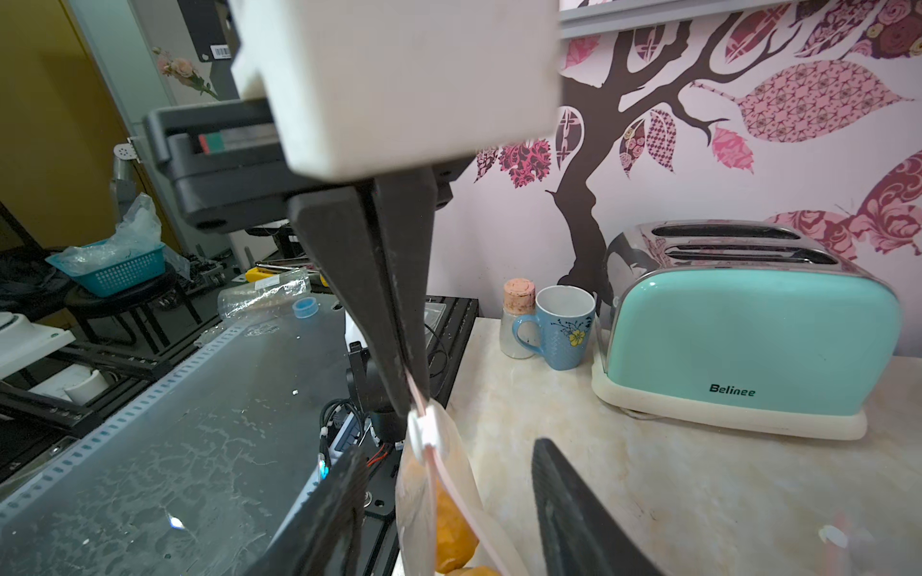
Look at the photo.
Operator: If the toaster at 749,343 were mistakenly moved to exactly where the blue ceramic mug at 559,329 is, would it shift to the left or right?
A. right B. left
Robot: B
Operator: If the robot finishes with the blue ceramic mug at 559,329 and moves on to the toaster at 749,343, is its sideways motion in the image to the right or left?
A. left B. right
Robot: B
